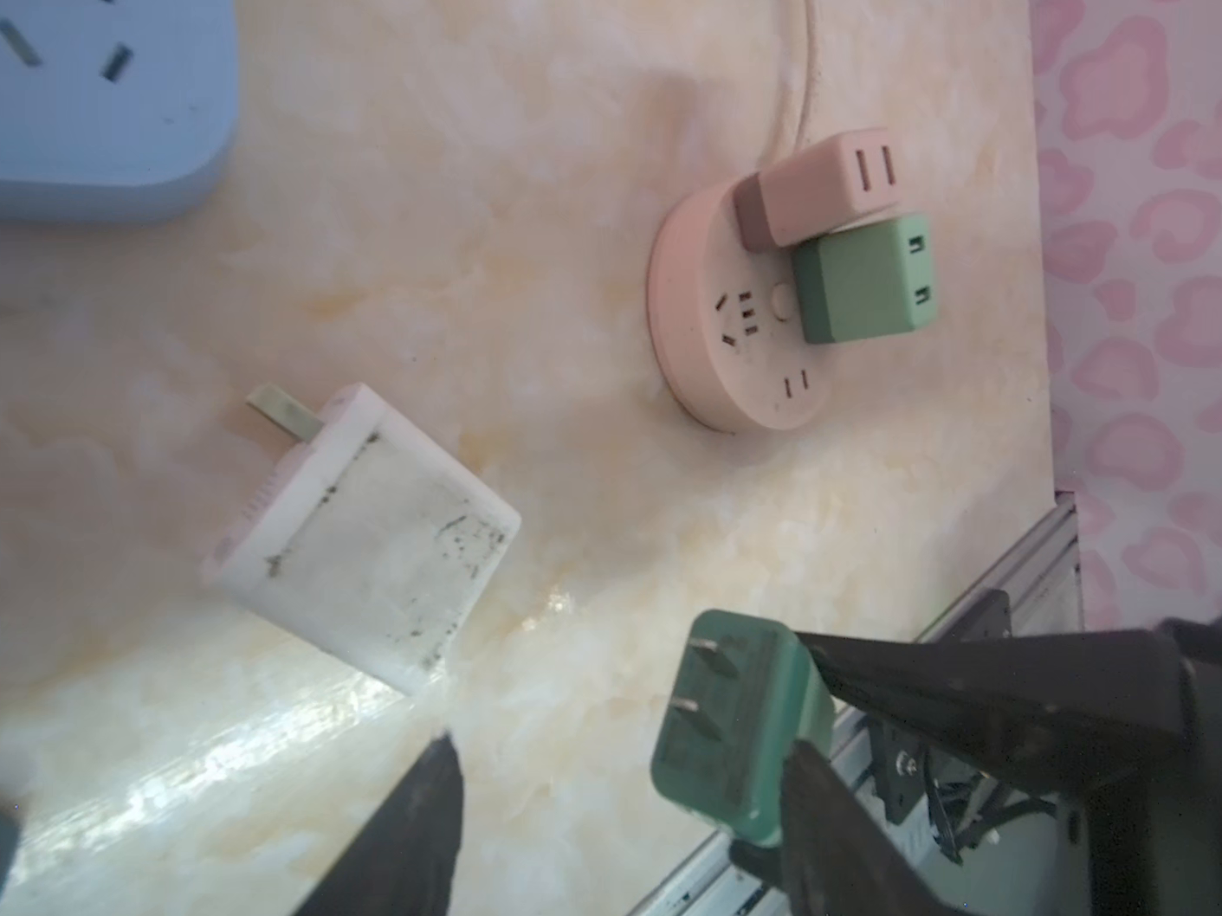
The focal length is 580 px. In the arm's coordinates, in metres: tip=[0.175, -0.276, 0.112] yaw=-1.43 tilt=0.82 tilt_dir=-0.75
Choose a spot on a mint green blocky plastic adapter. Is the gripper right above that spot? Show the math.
Mint green blocky plastic adapter: at (751, 700)
Where the gripper would land: (442, 652)
Gap right in the picture ~ 0.032 m
Gap up in the picture ~ 0.003 m
Picture right, in the arm's axes = (cos(yaw), sin(yaw)) = (cos(-1.43), sin(-1.43)) = (0.140, -0.990)
Picture up, in the arm's axes = (-sin(yaw), cos(yaw)) = (0.990, 0.140)
Move = gap right * picture right + gap up * picture up = 0.032 * (0.140, -0.990) + 0.003 * (0.990, 0.140) = (0.007, -0.031) m
Target = tip + move = (0.175, -0.276) + (0.007, -0.031) = (0.182, -0.307) m
Length of the move = sqrt(0.007**2 + (-0.031)**2) = 0.032 m
Lined up (within 0.02 m)? 0.032 >= 0.02, so no
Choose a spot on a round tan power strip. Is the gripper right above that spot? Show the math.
Round tan power strip: at (745, 369)
Where the gripper would land: (442, 652)
Gap right in the picture ~ 0.122 m
Gap up in the picture ~ 0.078 m
Picture right, in the arm's axes = (cos(yaw), sin(yaw)) = (cos(-1.43), sin(-1.43)) = (0.140, -0.990)
Picture up, in the arm's axes = (-sin(yaw), cos(yaw)) = (0.990, 0.140)
Move = gap right * picture right + gap up * picture up = 0.122 * (0.140, -0.990) + 0.078 * (0.990, 0.140) = (0.094, -0.110) m
Target = tip + move = (0.175, -0.276) + (0.094, -0.110) = (0.269, -0.386) m
Length of the move = sqrt(0.094**2 + (-0.110)**2) = 0.145 m
Lined up (within 0.02 m)? 0.145 >= 0.02, so no
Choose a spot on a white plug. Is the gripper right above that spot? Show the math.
White plug: at (364, 545)
Where the gripper would land: (442, 652)
Gap right in the picture ~ -0.019 m
Gap up in the picture ~ 0.028 m
Picture right, in the arm's axes = (cos(yaw), sin(yaw)) = (cos(-1.43), sin(-1.43)) = (0.140, -0.990)
Picture up, in the arm's axes = (-sin(yaw), cos(yaw)) = (0.990, 0.140)
Move = gap right * picture right + gap up * picture up = -0.019 * (0.140, -0.990) + 0.028 * (0.990, 0.140) = (0.025, 0.023) m
Target = tip + move = (0.175, -0.276) + (0.025, 0.023) = (0.200, -0.253) m
Length of the move = sqrt(0.025**2 + 0.023**2) = 0.034 m
Lined up (within 0.02 m)? 0.034 >= 0.02, so no
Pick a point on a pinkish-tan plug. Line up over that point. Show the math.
Pinkish-tan plug: at (831, 181)
Where the gripper would land: (442, 652)
Gap right in the picture ~ 0.113 m
Gap up in the picture ~ 0.130 m
Picture right, in the arm's axes = (cos(yaw), sin(yaw)) = (cos(-1.43), sin(-1.43)) = (0.140, -0.990)
Picture up, in the arm's axes = (-sin(yaw), cos(yaw)) = (0.990, 0.140)
Move = gap right * picture right + gap up * picture up = 0.113 * (0.140, -0.990) + 0.130 * (0.990, 0.140) = (0.145, -0.094) m
Target = tip + move = (0.175, -0.276) + (0.145, -0.094) = (0.320, -0.370) m
Length of the move = sqrt(0.145**2 + (-0.094)**2) = 0.173 m
Lined up before the move (within 0.02 m)? 0.173 >= 0.02, so no
